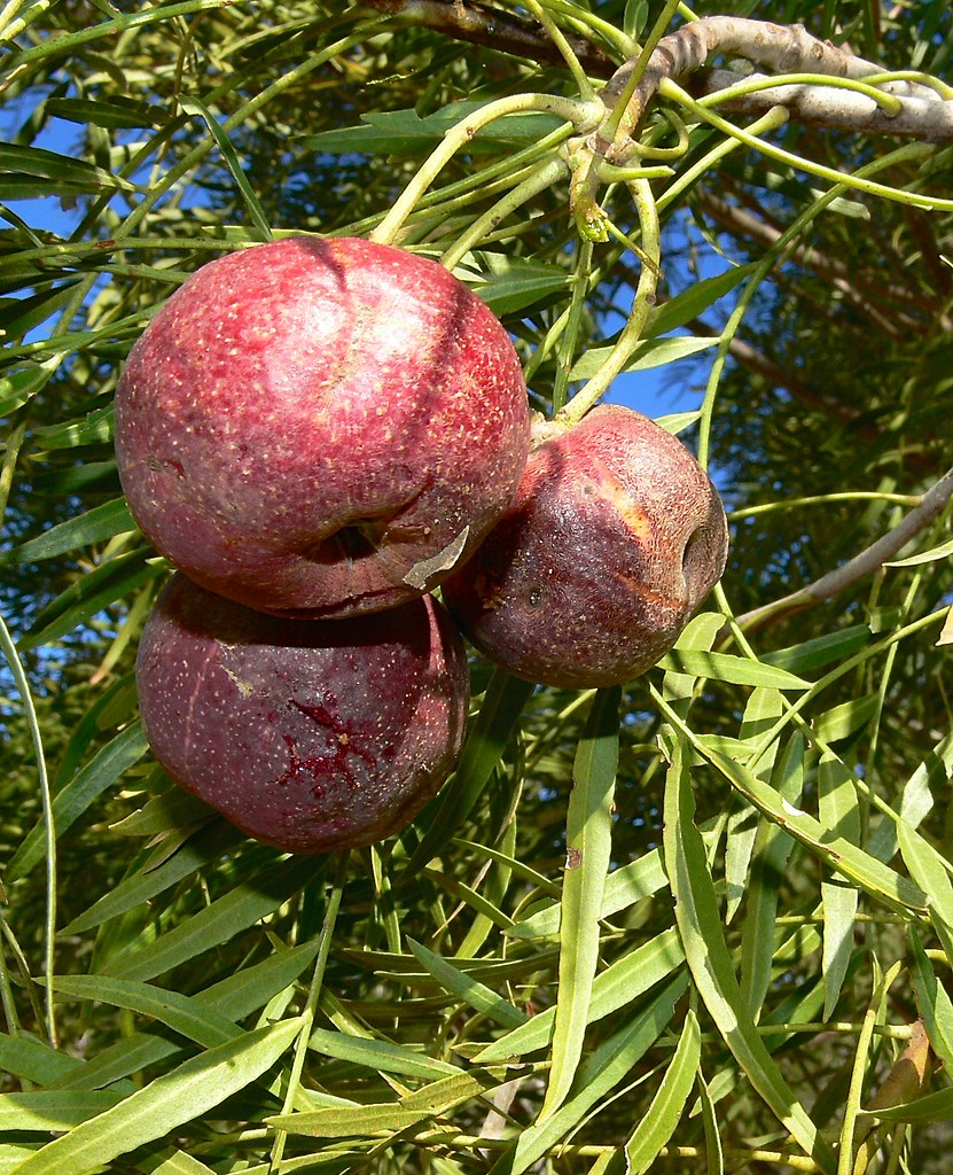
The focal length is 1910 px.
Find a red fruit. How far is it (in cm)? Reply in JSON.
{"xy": [320, 425], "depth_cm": 16.1}
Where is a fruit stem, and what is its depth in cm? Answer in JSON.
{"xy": [634, 313], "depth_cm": 19.4}
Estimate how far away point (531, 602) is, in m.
0.188
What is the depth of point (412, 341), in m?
0.165
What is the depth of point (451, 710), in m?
0.196
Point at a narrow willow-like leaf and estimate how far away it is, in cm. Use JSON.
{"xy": [583, 887], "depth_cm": 19.1}
